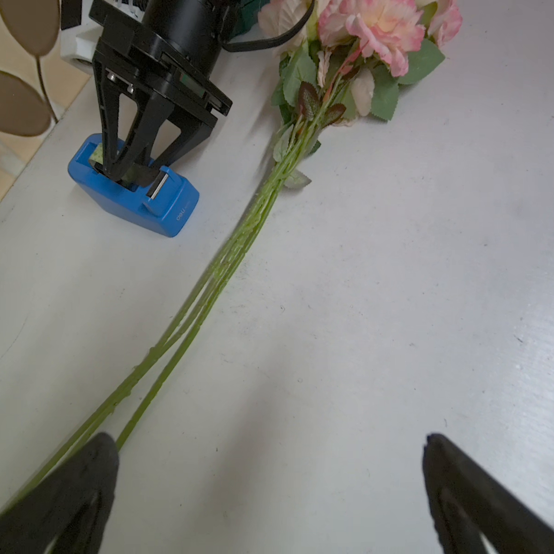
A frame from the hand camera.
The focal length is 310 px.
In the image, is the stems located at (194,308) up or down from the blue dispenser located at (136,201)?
down
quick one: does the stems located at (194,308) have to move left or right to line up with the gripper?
right
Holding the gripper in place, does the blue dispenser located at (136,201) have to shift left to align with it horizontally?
no
